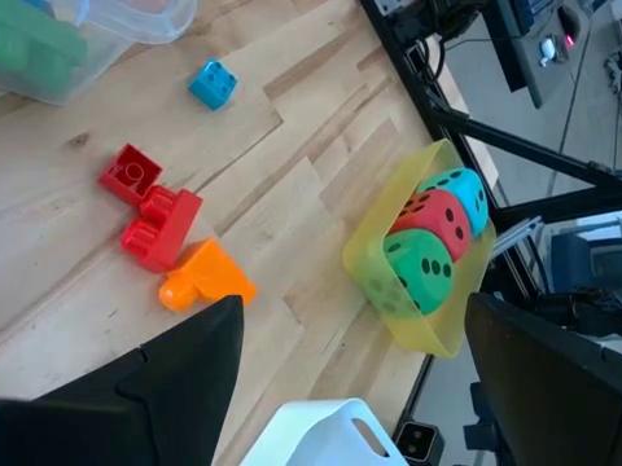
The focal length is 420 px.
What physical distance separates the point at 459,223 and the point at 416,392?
0.749 ft

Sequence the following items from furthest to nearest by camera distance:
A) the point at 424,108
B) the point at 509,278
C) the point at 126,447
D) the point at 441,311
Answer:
1. the point at 509,278
2. the point at 424,108
3. the point at 441,311
4. the point at 126,447

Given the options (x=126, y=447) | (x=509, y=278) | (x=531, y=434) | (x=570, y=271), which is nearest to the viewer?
(x=126, y=447)

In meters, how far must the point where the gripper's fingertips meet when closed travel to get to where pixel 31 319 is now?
0.26

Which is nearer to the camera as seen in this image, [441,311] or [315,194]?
[315,194]

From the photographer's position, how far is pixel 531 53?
983 millimetres

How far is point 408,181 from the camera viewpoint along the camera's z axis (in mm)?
540

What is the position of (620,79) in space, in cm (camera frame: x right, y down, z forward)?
(359.8, -178.8, 476.7)

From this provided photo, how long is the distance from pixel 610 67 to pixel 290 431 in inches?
238.43

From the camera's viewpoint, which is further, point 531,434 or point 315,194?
point 315,194

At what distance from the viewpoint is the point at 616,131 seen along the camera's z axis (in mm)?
5134

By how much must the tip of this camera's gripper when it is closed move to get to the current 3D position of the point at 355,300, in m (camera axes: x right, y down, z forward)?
(0.040, 0.060, 0.384)

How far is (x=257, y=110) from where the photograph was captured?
17.42 inches

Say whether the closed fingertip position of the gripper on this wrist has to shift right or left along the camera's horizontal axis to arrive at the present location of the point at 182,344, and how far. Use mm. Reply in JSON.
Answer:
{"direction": "left", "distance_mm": 36}

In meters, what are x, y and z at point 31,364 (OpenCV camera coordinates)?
(-0.179, 0.084, 0.270)

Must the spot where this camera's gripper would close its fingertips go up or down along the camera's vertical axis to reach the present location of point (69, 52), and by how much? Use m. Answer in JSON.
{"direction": "up", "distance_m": 0.124}

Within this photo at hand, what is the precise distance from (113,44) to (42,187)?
120mm

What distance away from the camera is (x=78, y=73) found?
267mm

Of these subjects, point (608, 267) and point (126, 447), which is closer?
point (126, 447)

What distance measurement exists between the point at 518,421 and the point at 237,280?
0.943ft

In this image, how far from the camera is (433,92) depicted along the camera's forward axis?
0.69 m

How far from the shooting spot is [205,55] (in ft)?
1.34

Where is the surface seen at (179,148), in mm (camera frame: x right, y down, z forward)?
(-115, -74, 371)

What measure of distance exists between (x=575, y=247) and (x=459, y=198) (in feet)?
7.29

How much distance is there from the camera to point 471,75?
2861 millimetres

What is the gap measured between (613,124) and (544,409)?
6407mm

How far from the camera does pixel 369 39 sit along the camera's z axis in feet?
2.03
